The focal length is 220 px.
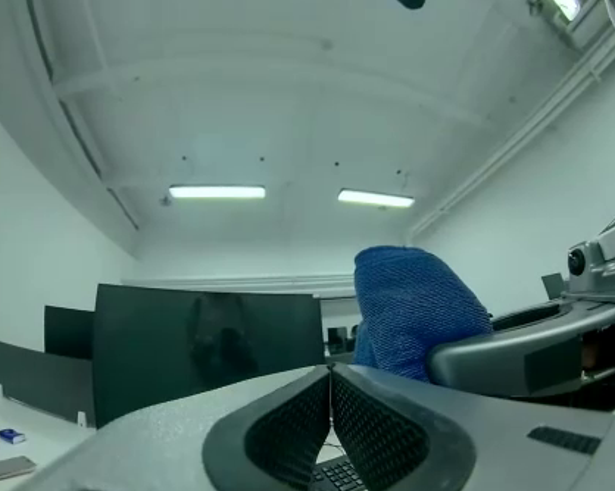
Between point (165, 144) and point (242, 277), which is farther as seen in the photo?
point (242, 277)

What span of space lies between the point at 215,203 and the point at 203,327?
334.0 centimetres

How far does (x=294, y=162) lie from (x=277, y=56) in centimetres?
138.7

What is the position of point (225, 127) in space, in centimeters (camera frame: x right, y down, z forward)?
(-96.4, -139.1, 240.3)

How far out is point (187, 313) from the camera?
508mm

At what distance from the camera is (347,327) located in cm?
361.0

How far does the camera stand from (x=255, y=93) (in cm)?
208.3

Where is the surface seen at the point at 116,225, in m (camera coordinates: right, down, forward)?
(-2.935, -0.331, 2.896)

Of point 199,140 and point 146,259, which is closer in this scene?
point 199,140

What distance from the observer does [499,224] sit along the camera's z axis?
242.7cm

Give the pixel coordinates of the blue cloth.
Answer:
[418,313]

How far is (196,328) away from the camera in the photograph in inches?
19.88

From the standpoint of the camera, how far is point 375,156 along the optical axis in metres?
2.941

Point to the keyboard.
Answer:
[339,475]

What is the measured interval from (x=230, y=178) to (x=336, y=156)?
60.52 inches

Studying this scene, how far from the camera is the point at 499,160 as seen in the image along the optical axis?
87.33 inches

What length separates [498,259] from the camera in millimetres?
2429

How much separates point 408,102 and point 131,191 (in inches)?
159.98

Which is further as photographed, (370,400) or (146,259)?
(146,259)
